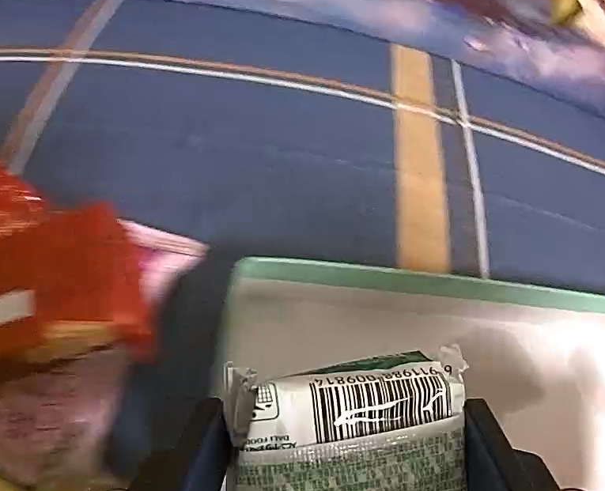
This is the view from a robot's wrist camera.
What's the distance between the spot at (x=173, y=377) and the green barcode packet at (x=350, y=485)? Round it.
roughly 10 centimeters
